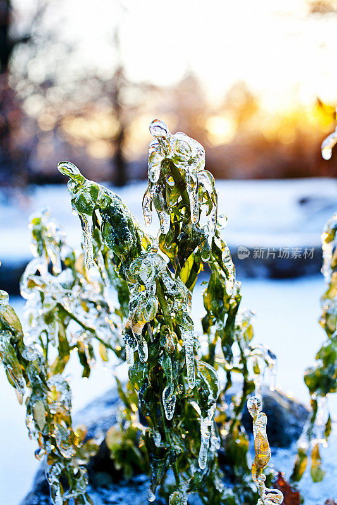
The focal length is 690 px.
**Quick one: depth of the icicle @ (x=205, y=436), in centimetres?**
roughly 50.5 centimetres

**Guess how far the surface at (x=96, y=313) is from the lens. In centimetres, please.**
roughly 59.7 centimetres

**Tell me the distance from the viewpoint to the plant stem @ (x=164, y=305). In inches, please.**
roughly 18.7 inches

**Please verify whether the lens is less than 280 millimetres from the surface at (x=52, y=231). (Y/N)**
N

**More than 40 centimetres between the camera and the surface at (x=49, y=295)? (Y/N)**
Y

